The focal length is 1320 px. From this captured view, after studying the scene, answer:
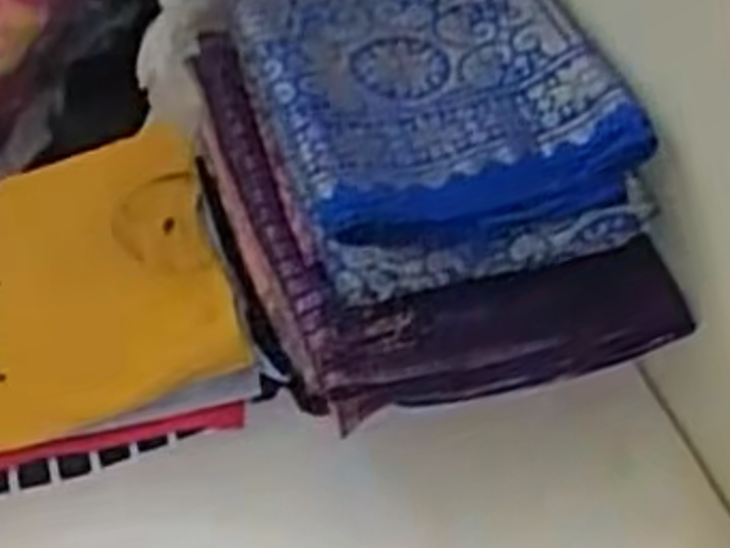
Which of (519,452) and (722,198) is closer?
(722,198)

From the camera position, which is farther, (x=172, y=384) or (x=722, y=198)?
(x=172, y=384)

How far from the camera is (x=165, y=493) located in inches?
34.38

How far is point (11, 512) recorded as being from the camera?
87.7cm

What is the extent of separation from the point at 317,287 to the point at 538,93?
194 mm

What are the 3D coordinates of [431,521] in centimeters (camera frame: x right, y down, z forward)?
(4.3, 15.9, 84.9)

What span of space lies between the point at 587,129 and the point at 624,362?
15.4 centimetres

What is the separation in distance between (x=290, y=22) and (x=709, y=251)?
0.344 meters

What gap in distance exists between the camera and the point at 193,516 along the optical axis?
86.8cm

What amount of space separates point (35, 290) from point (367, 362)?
27.6 centimetres

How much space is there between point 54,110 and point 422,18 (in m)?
1.360

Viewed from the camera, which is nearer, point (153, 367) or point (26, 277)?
point (153, 367)

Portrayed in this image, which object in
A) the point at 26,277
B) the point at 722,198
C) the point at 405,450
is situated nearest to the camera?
the point at 722,198

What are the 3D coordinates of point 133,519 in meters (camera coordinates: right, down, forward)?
(-0.152, 0.161, 0.873)

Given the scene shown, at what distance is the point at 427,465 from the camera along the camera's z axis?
85.2cm

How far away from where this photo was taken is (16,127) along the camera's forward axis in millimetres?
2203

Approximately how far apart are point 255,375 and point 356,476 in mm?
101

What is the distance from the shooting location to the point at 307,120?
845 millimetres

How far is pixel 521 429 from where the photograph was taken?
34.04 inches

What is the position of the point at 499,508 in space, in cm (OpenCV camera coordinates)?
(8.9, 15.5, 87.0)

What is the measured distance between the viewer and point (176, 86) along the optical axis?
1.320 meters

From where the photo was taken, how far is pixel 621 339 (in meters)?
0.852

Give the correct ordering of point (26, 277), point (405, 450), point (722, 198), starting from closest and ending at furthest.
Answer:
point (722, 198) < point (405, 450) < point (26, 277)
